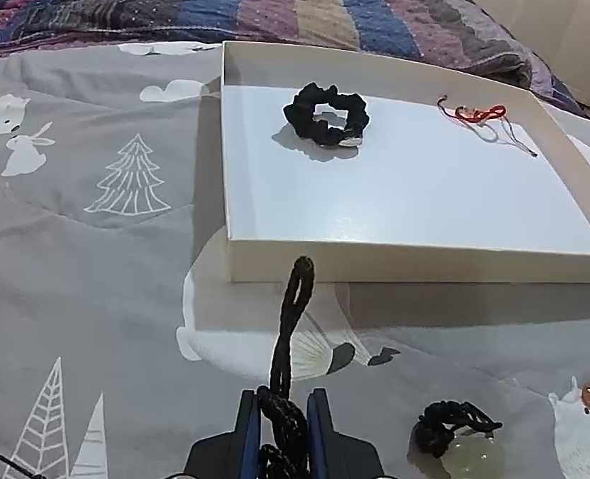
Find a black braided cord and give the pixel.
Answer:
(286, 433)

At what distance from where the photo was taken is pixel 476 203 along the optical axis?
315 mm

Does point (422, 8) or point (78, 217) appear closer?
point (78, 217)

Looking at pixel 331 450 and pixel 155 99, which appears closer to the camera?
pixel 331 450

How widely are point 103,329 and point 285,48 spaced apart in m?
0.287

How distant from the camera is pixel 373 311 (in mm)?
232

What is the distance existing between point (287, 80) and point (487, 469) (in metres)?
0.338

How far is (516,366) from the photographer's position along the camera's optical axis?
0.222 meters

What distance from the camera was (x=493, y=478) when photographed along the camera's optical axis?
0.561ft

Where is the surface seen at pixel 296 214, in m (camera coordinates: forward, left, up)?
(0.271, -0.001, 0.016)

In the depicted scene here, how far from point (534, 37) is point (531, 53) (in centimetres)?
123.1

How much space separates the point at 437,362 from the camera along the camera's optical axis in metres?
0.216

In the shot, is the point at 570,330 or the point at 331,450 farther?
the point at 570,330

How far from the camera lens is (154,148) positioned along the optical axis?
296mm

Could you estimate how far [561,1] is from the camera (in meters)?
1.995

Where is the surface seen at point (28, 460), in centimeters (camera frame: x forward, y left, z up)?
(14.7, 11.6, -9.2)

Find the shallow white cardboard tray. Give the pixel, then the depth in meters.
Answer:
(425, 263), 0.233 meters

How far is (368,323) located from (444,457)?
0.080m

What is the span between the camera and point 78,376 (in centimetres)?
17.9
